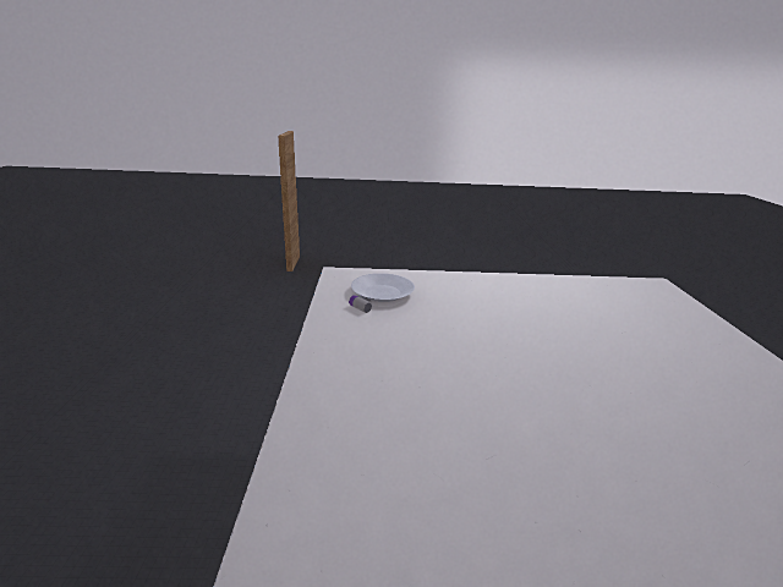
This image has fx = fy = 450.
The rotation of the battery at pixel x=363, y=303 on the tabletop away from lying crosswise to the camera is 43°.
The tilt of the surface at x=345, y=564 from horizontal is 0°.
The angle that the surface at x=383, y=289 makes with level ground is 2°.
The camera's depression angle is 25°.
